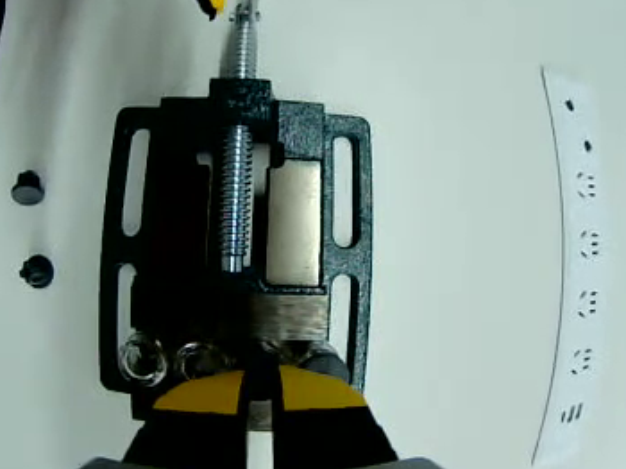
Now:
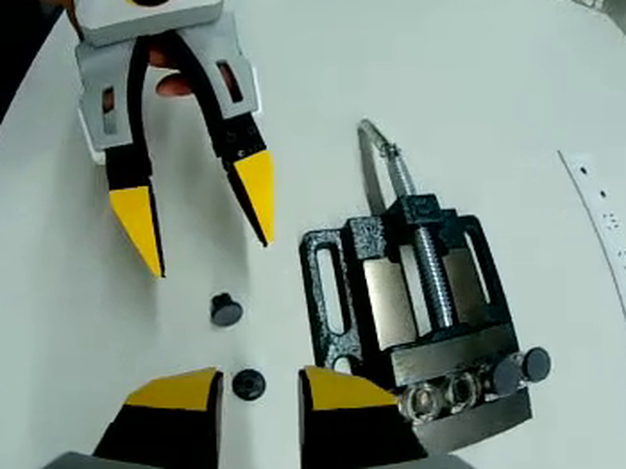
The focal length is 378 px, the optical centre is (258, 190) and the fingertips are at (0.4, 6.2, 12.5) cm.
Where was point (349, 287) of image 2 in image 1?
[153, 183]
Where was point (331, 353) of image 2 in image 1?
[117, 258]
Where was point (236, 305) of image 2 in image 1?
[40, 186]
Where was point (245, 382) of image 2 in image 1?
[30, 270]
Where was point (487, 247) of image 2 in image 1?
[366, 167]
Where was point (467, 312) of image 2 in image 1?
[276, 255]
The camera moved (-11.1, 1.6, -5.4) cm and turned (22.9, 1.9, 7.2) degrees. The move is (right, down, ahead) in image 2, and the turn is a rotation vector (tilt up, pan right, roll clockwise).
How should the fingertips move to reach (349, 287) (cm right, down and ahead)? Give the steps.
Same point in image 1: (153, 183)
Lens distortion: small
With the camera's turn undone = (153, 183) rotated by (-22.9, -1.9, -7.2) degrees = (140, 358)
Shift in x = 140 - 349 = -209 px
Pixels from centre = 140 - 258 = -118 px
Depth = (focal length * move right - pixels from centre * move ahead) / shift = (378 * (-11.1) - (-118) * (-5.4)) / (-209) = (-4195.8 - 637.2) / (-209) = -4833 / (-209) = 23.1 cm
Right of the camera: about 5.8 cm
Down from the camera: about 6.2 cm
From the fingertips = (right, down, depth) - fingertips = (5.8, 6.2, 23.1) - (0.4, 6.2, 12.5) = (5.4, 0.0, 10.6) cm
Is that point where the fingertips would close? no
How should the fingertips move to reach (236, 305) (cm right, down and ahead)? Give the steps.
Same point in image 1: (40, 186)
Lens distortion: too large to triangulate
Estimated depth: about 21.1 cm
Right of the camera: about -1.3 cm
Down from the camera: about 6.6 cm
From the fingertips = (right, down, depth) - fingertips = (-1.3, 6.6, 21.1) - (0.4, 6.2, 12.5) = (-1.7, 0.4, 8.6) cm
Is that point where the fingertips would close? no
